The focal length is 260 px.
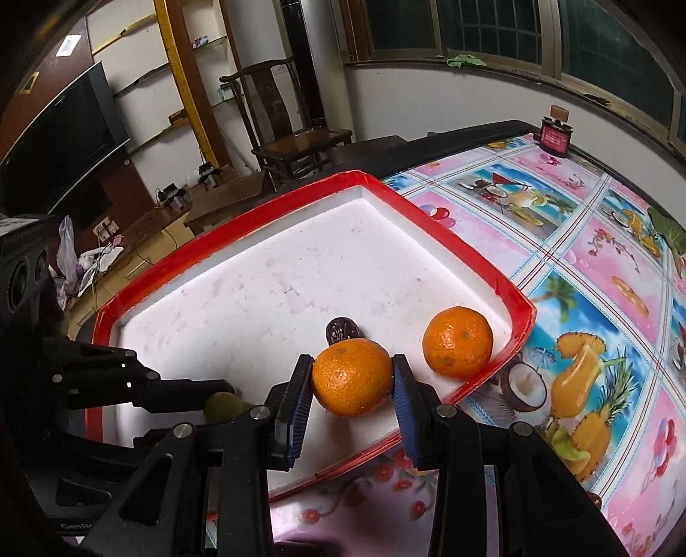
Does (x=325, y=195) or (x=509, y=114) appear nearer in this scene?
(x=325, y=195)

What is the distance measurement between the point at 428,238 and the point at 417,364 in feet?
0.301

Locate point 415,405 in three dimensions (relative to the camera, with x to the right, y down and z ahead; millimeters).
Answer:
(22, 37, 81)

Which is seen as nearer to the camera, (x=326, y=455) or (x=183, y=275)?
(x=326, y=455)

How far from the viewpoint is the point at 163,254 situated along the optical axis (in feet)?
4.290

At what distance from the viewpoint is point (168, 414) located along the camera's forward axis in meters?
0.133

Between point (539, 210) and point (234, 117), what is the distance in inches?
74.24

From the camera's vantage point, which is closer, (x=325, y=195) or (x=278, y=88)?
(x=325, y=195)

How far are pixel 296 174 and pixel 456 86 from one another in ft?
3.140

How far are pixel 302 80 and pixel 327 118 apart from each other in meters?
0.349

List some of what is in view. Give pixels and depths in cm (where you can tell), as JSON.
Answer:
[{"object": "dark wrinkled date", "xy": [341, 329], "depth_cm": 13.9}, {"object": "small yellow-green fruit", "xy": [221, 405], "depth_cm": 11.5}, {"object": "small red jar", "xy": [555, 135]}, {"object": "orange", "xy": [351, 377], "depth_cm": 9.9}]

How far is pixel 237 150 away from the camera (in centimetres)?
156.2

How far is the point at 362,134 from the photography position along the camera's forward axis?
172.3 centimetres

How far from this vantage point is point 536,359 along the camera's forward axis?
128 mm

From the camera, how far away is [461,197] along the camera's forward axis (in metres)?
0.235

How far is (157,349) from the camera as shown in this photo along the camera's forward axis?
6.64 inches

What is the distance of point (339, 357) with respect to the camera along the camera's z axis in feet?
0.345

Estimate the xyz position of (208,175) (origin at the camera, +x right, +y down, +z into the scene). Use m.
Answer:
(-0.887, -0.746, 1.355)
